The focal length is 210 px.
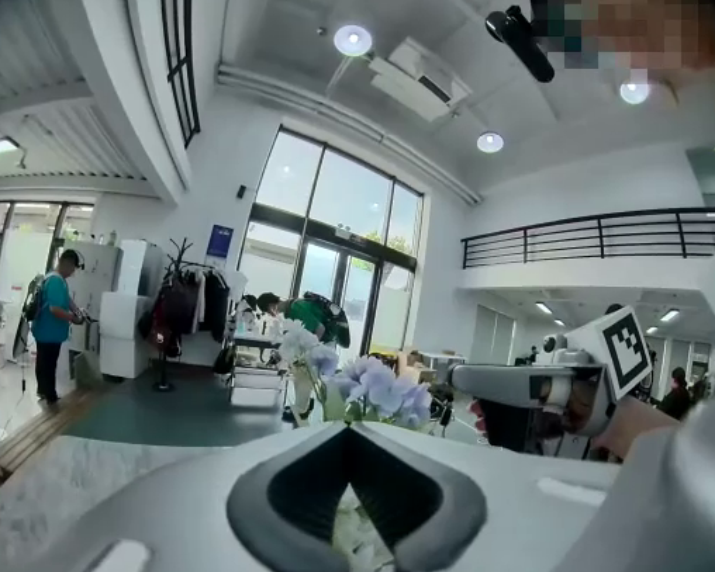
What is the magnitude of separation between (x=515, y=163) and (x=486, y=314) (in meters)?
4.02

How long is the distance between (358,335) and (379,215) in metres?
2.46

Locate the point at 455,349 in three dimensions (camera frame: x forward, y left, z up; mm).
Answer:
(4824, -2416, -1497)

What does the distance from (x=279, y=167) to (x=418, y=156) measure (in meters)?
2.79

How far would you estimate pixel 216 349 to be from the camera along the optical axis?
8.036 feet

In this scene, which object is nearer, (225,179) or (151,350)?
(151,350)

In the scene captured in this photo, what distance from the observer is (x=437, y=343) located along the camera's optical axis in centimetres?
451.3

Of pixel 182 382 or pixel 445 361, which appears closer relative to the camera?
pixel 182 382

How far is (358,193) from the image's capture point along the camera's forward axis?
4165 mm

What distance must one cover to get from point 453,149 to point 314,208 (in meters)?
3.90

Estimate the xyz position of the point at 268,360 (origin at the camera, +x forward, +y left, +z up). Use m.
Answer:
(2.320, 1.078, -0.883)

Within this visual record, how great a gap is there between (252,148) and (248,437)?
3.97m

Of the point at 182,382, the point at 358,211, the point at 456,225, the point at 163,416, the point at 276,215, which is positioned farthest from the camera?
the point at 456,225

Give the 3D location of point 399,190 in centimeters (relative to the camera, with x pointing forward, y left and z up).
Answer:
(468.9, -94.0, 217.8)

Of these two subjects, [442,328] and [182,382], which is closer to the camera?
[182,382]

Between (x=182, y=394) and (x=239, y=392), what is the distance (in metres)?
0.69

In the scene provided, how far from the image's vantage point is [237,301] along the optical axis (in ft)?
8.60

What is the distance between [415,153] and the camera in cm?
410.9

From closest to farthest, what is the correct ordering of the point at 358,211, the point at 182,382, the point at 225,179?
the point at 182,382 < the point at 225,179 < the point at 358,211

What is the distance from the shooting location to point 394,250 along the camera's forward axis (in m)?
4.44

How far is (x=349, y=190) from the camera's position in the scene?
13.388 feet

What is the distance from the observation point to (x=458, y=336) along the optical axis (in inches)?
192.80

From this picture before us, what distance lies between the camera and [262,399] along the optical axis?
84.41 inches
